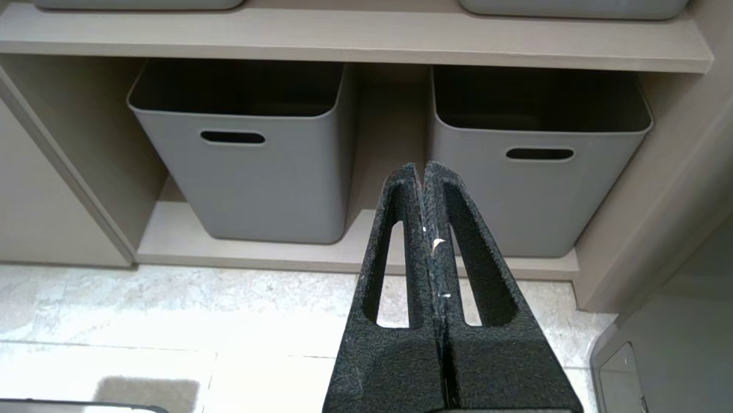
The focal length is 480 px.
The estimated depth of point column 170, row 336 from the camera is 774mm.
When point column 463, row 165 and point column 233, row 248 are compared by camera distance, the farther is point column 233, row 248.
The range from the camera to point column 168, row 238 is 835mm.
